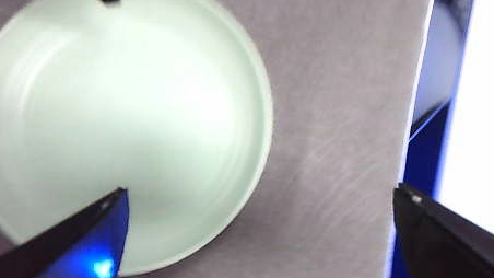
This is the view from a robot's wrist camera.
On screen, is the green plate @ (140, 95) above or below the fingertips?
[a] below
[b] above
b
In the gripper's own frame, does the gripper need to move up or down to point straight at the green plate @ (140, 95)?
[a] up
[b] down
b
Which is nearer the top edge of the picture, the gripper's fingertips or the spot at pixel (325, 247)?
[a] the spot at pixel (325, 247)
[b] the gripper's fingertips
b
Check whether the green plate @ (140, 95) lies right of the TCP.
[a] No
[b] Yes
a
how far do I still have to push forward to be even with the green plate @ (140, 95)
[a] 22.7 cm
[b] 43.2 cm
a
